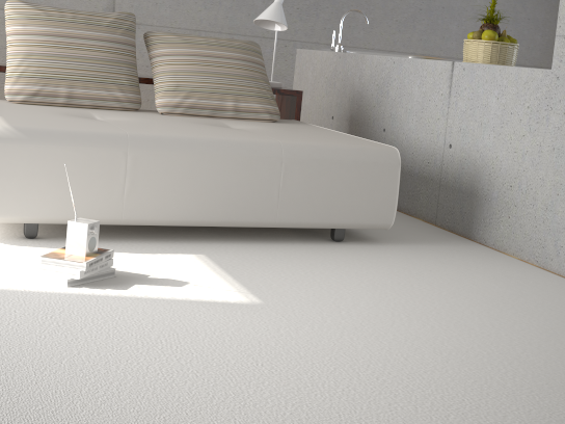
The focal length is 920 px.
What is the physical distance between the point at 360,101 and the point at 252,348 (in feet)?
12.7

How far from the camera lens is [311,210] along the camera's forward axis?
15.3 ft

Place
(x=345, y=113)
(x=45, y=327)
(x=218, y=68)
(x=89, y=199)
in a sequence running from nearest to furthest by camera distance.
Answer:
(x=45, y=327), (x=89, y=199), (x=218, y=68), (x=345, y=113)

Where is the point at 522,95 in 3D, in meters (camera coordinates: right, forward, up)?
(1.29, 4.85, 0.63)

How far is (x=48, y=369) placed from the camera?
8.80ft

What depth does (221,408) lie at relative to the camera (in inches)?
98.7

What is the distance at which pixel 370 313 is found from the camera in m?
3.56

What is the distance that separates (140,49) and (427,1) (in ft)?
9.78

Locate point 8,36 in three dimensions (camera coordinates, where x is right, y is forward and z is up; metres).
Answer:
(-1.62, 5.42, 1.04)

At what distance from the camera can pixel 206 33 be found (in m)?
8.37

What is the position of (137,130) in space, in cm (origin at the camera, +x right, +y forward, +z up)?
(-70, 443, 39)

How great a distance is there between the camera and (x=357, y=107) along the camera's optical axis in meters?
6.68

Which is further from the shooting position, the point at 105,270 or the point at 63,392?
the point at 105,270

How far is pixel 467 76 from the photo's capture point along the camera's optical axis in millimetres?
5342

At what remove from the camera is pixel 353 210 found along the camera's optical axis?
4759 mm

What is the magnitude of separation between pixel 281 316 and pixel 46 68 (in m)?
2.64

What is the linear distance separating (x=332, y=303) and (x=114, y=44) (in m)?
2.65

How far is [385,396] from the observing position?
8.88 ft

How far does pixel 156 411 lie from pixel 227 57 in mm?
3649

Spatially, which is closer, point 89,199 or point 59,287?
point 59,287

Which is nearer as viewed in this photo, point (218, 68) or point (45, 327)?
point (45, 327)

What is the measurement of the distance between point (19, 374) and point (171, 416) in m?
0.49

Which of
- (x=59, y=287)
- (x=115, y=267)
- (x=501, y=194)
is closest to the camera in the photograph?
(x=59, y=287)
